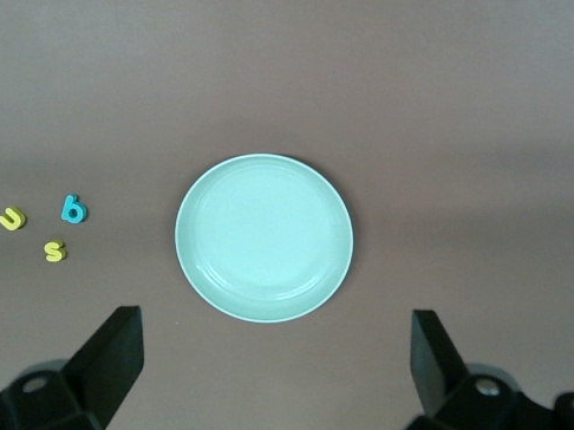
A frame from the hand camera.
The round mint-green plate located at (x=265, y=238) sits three hundred sixty-seven millimetres from the gripper's fingertips.
